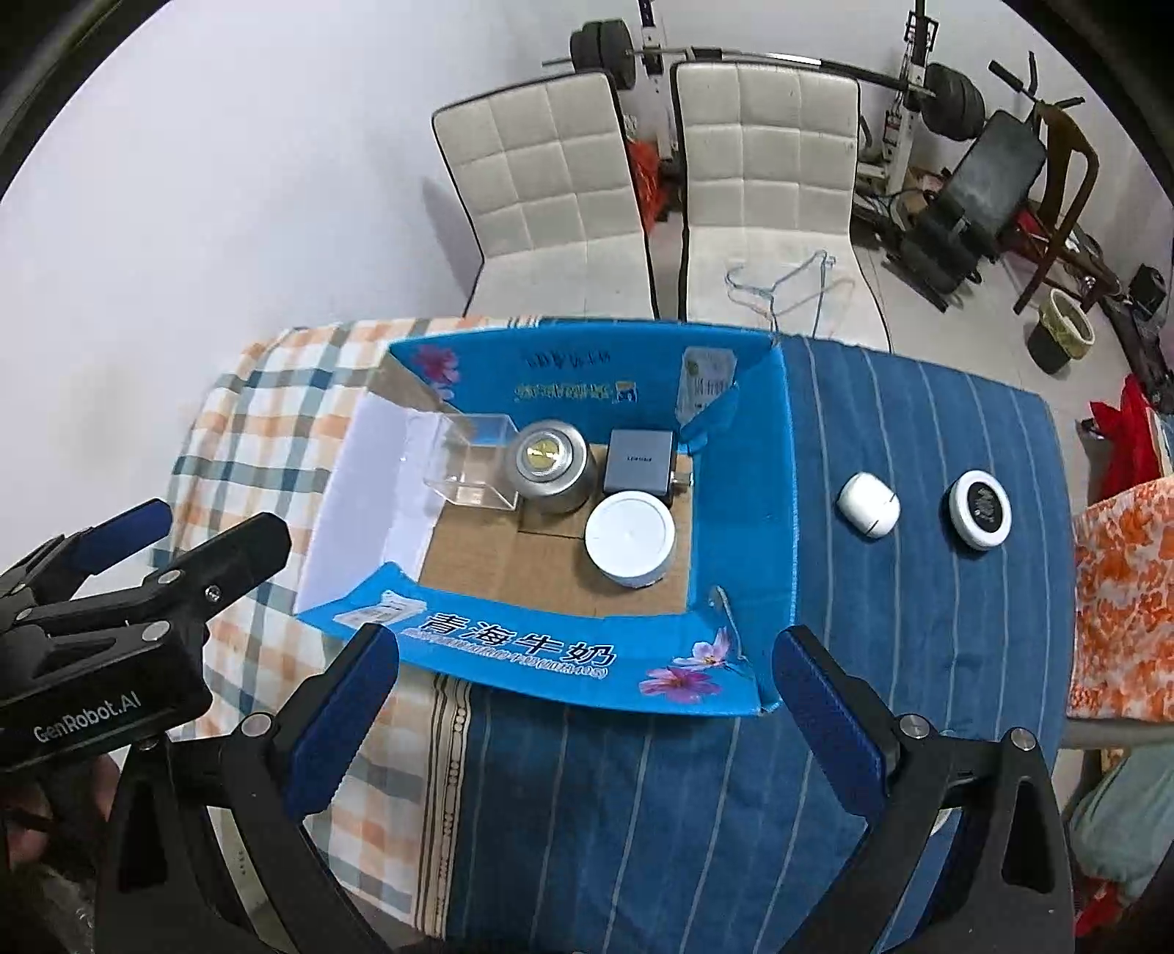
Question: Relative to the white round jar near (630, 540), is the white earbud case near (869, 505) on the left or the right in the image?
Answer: right

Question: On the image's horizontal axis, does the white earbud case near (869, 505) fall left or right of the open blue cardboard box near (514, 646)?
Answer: right

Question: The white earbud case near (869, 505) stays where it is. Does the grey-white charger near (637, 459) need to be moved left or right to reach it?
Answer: right

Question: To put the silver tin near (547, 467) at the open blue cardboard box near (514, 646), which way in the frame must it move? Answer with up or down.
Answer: down

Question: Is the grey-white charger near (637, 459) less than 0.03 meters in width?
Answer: no

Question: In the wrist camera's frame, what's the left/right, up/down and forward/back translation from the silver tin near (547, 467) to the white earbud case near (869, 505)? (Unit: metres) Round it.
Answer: right by 0.27; down by 0.03; back by 0.03

